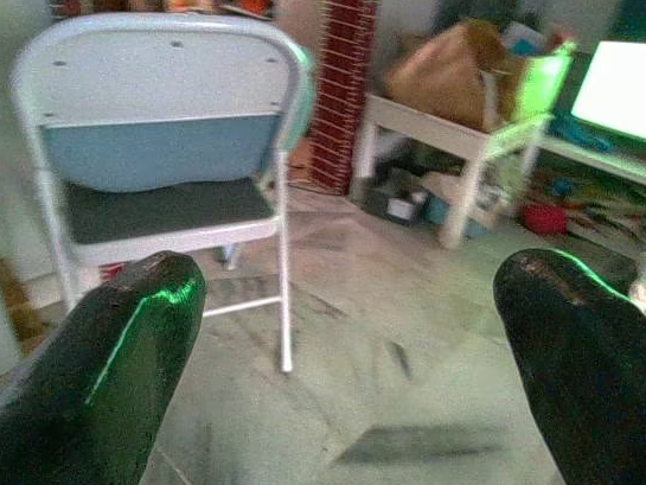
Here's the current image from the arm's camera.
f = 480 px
**Question:** Pixel (108, 370) or pixel (299, 413), which one's closer? Format: JSON
**Answer:** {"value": "pixel (108, 370)"}

**Question:** Depth reading at pixel (275, 323)? Use mm. Format: JSON
**Answer:** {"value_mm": 1229}

**Question:** From this vantage point, how far off is pixel (115, 261)? Use mm. Format: JSON
**Answer:** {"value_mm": 791}

**Question:** For pixel (253, 358) and pixel (577, 280), how much farther from the camera is the first? Use mm. Format: JSON
**Answer:** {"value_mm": 1026}

**Question:** Guess how far pixel (283, 356) is from the lens. Use mm. Format: JSON
**Answer:** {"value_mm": 1076}

